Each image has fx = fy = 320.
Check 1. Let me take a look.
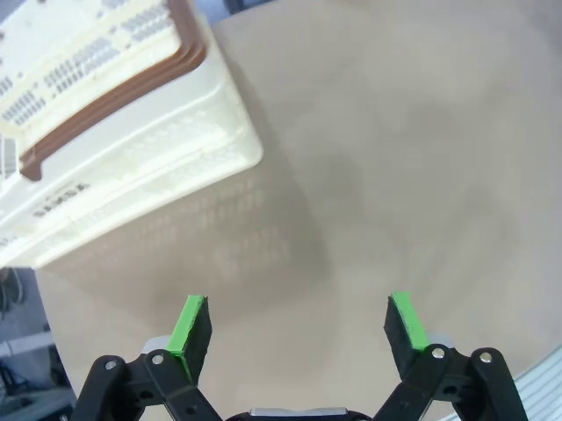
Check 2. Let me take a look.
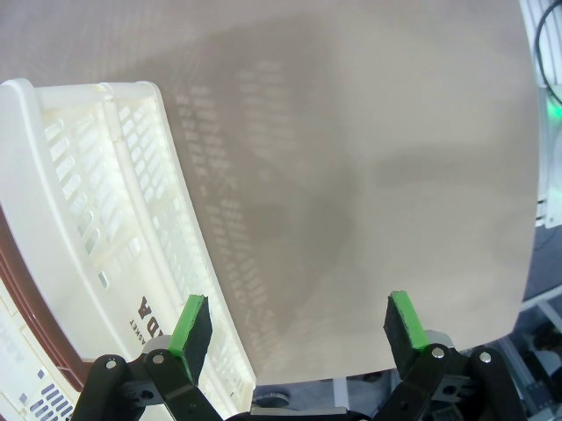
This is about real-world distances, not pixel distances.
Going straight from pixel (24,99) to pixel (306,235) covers 25 cm.
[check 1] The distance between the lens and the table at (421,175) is 33 cm.
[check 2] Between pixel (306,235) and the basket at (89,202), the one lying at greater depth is pixel (306,235).
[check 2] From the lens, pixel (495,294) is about 31 cm away.
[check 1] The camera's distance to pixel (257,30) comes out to 38 cm.
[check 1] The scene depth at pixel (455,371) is 8 cm.
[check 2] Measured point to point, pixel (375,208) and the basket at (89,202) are 23 cm apart.
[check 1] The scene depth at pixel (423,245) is 32 cm.
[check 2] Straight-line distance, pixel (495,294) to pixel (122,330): 38 cm.
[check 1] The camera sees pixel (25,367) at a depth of 123 cm.
